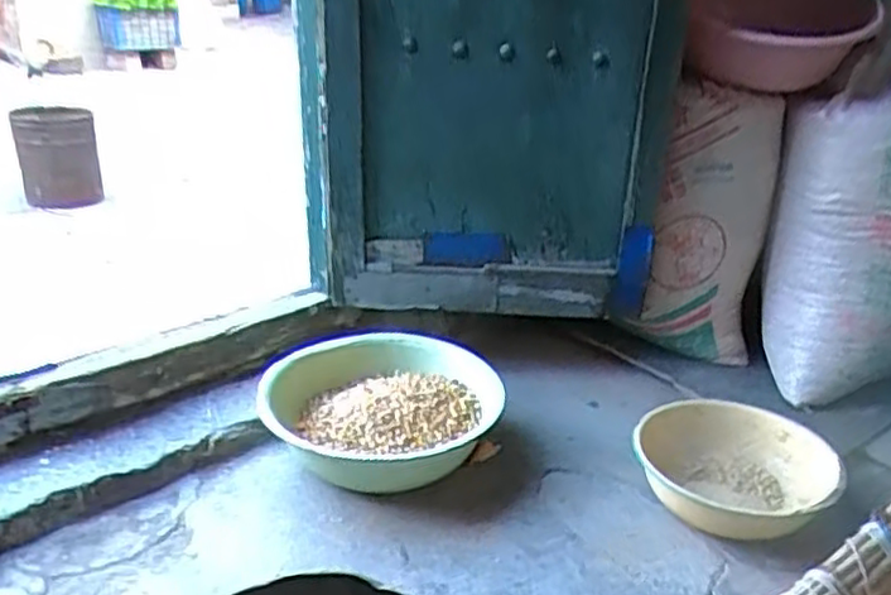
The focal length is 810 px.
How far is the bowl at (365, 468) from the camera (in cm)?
121.1
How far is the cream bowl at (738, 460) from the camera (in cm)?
119.9
